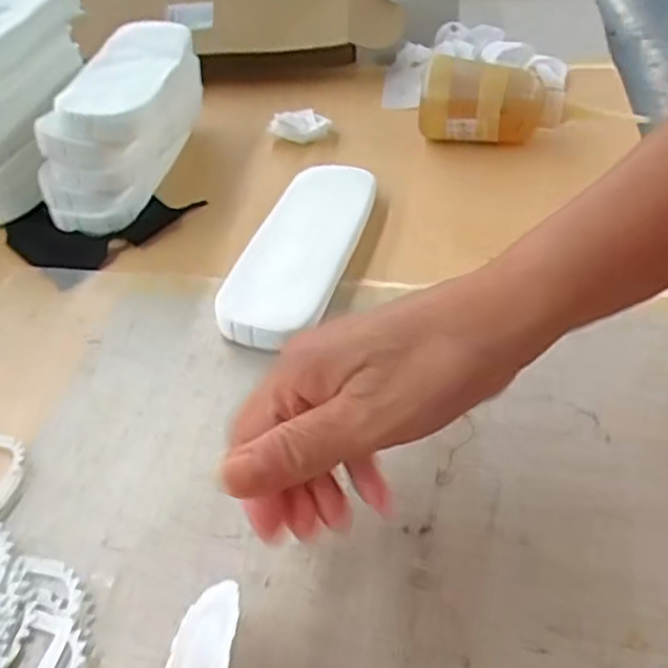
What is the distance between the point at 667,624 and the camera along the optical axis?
0.906 feet

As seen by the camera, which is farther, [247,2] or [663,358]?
[247,2]

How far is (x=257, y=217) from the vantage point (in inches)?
20.90

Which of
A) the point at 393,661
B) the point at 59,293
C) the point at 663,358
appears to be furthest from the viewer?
the point at 59,293

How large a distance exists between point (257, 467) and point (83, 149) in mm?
325

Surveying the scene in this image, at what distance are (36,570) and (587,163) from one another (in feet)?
1.580

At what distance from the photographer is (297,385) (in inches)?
10.22

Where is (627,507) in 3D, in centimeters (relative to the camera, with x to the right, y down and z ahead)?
(13.6, 8.1, 31.8)

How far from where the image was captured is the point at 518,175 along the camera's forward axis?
559 mm

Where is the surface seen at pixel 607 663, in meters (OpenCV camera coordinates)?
(0.107, 0.128, 0.267)

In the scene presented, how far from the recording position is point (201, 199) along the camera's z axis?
0.550m

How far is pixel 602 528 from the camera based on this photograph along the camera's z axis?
0.312 metres

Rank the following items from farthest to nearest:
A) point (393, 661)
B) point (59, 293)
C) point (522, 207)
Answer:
point (522, 207) → point (59, 293) → point (393, 661)

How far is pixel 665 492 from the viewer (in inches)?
12.63

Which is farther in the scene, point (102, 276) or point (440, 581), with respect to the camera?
point (102, 276)

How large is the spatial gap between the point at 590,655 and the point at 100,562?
8.48 inches

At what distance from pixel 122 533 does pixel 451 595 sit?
6.16 inches

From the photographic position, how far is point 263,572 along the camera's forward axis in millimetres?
309

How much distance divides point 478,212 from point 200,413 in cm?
26.0

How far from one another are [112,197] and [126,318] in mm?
111

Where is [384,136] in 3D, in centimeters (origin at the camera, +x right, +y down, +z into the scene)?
(4.5, -17.5, 60.6)

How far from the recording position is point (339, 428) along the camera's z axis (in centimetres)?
24.7

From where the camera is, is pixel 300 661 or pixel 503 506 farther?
pixel 503 506
